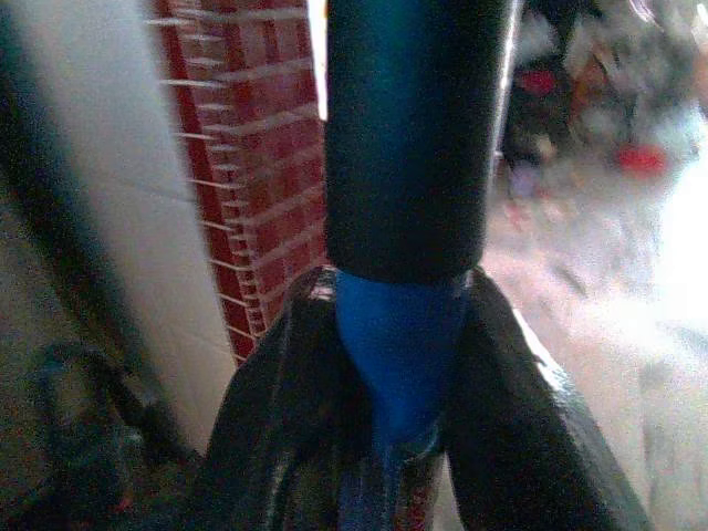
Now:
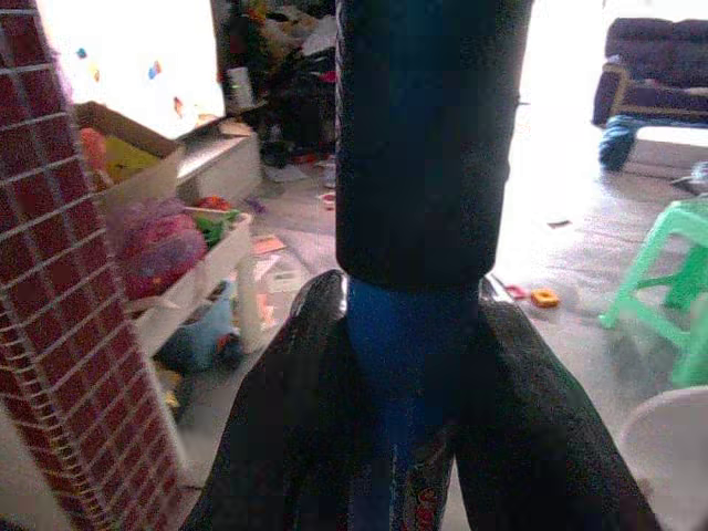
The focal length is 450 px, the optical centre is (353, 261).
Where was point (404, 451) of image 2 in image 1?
on the gripper
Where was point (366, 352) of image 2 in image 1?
on the gripper
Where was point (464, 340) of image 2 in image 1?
on the gripper
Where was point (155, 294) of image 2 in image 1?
hidden
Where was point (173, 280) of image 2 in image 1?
hidden
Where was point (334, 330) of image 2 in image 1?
on the gripper
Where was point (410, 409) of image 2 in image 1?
on the gripper
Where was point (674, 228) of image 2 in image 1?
out of view
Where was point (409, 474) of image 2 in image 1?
on the gripper
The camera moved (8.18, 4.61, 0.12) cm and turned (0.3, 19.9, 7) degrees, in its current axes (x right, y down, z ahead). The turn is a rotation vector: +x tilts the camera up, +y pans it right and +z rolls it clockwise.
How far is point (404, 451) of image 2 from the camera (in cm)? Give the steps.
Match in image 1: it moves with the camera, so can't triangulate
Depth by eye ≈ 7.3 cm
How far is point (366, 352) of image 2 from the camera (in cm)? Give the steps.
Match in image 1: it moves with the camera, so can't triangulate
Depth by eye ≈ 6.7 cm
